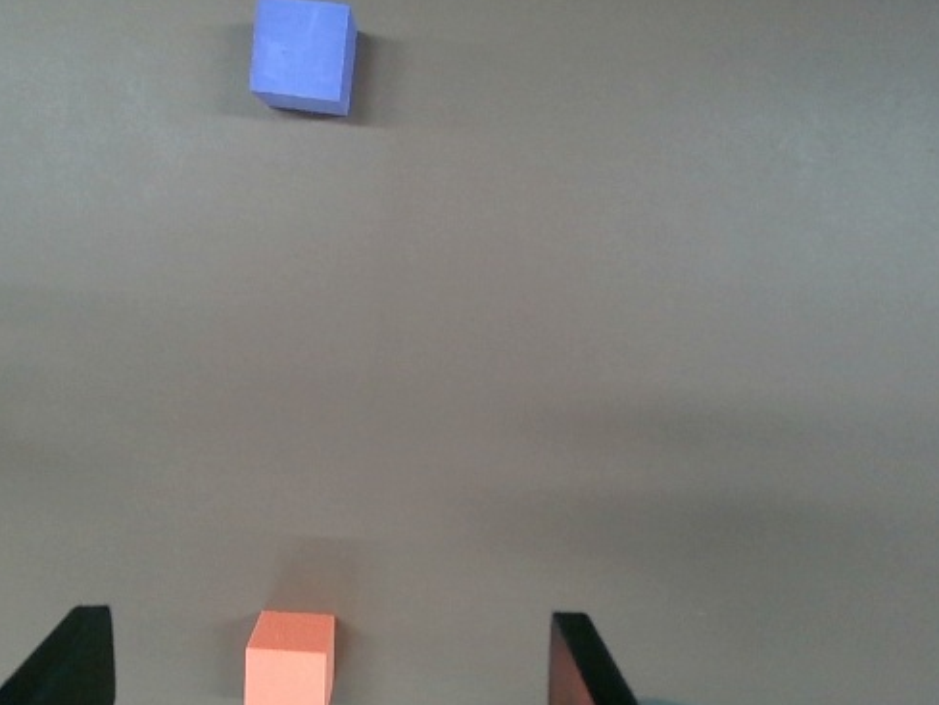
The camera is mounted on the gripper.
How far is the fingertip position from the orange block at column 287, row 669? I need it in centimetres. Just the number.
42.6
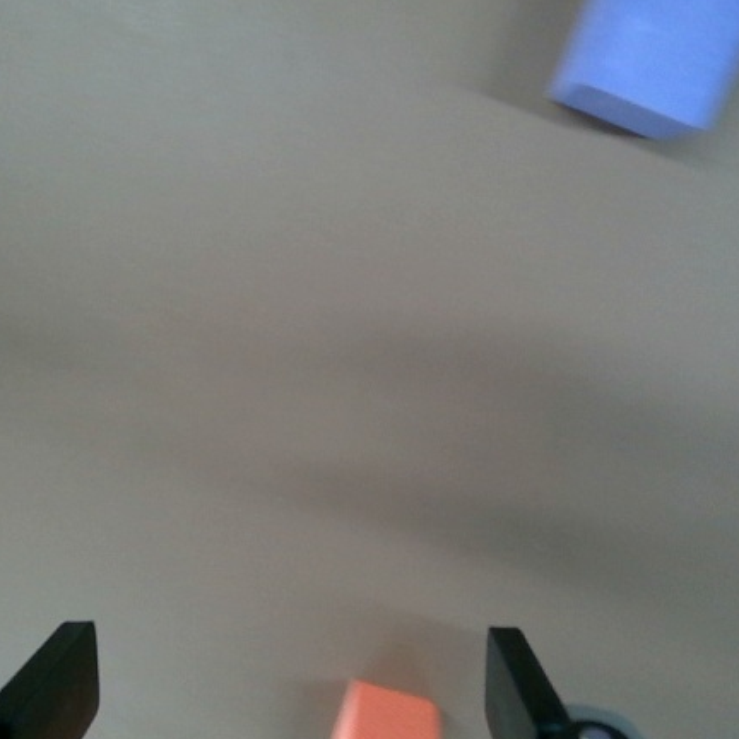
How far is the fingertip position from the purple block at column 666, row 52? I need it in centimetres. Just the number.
28.8
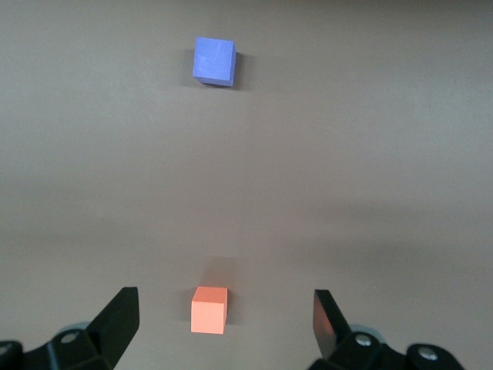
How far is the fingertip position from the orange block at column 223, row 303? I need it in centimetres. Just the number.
41.6
